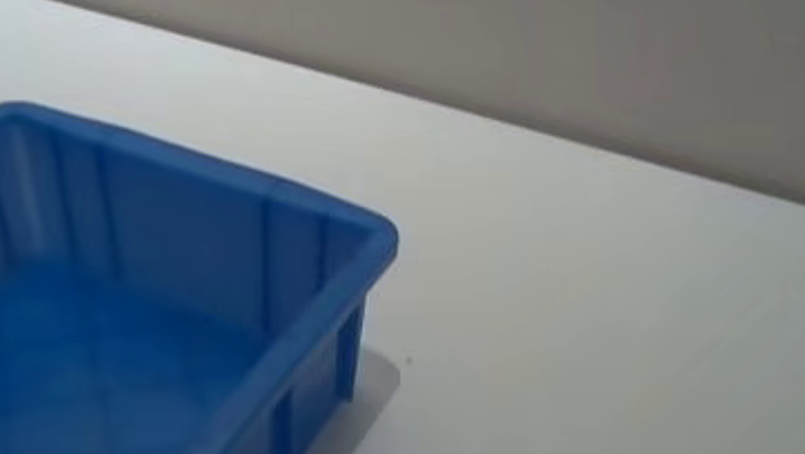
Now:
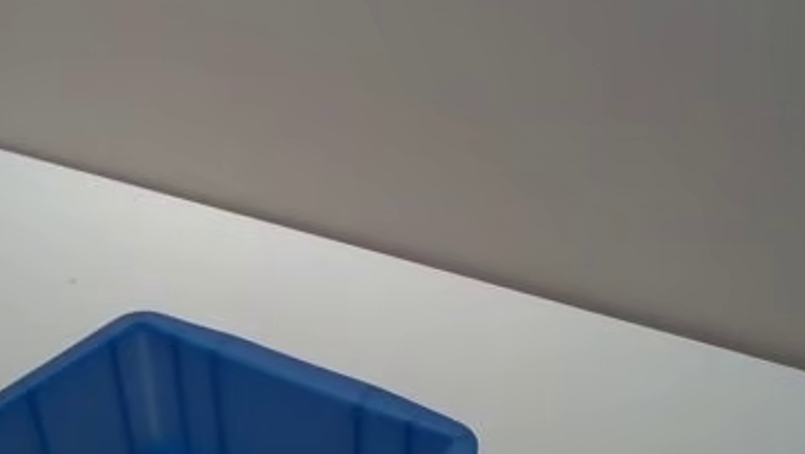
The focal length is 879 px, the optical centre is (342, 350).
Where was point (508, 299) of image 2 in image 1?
[413, 106]
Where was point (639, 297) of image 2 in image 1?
[549, 103]
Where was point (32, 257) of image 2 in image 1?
out of view
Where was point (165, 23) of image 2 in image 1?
out of view
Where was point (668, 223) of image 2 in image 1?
[583, 21]
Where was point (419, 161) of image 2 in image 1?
out of view
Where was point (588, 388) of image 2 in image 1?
[499, 195]
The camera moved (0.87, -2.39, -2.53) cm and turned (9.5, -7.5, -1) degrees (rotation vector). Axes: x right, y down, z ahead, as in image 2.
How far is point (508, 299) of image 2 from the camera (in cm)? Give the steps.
Same point in image 1: (413, 106)
Lens distortion: small
With the camera's turn undone = (413, 106) rotated by (-9.5, 7.5, 1) degrees = (530, 257)
Shift in y = 257 - 299 = -42 px
Pixels from centre = 257 - 350 = -93 px
Depth = (focal length * move down - pixels from centre * move ahead) / shift = (879 * (-2.39) - (-93) * (-2.53)) / (-42) = (-2100.81 - 235.29) / (-42) = -2336.1 / (-42) = 55.6 cm
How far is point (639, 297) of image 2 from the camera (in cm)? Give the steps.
Same point in image 1: (549, 103)
Lens distortion: small
With the camera's turn undone = (549, 103) rotated by (-9.5, 7.5, 1) degrees = (669, 253)
Shift in y = 253 - 297 = -44 px
Pixels from centre = 253 - 350 = -97 px
Depth = (focal length * move down - pixels from centre * move ahead) / shift = (879 * (-2.39) - (-97) * (-2.53)) / (-44) = (-2100.81 - 245.41) / (-44) = -2346.22 / (-44) = 53.3 cm
